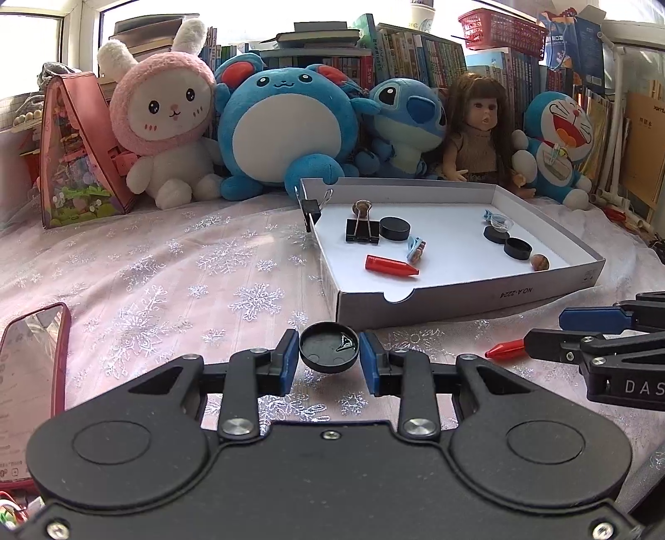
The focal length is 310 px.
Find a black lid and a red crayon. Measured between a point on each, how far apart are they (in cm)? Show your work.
Black lid: pixel (328, 345), depth ≈ 16.3 cm
Red crayon: pixel (379, 265), depth ≈ 26.1 cm
Offset in the image plane ≈ 6.0 cm
Depth offset = 26.1 − 16.3 = 9.8 cm
Straight-line distance = √(offset in the image plane² + depth offset²) = √(6.0² + 9.8²) = 11.5 cm
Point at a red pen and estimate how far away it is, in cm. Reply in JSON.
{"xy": [511, 349], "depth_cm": 17.6}
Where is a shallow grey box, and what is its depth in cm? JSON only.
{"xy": [370, 300], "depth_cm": 18.8}
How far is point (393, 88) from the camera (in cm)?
41.9
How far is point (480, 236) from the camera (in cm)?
33.8
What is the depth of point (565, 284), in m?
0.23
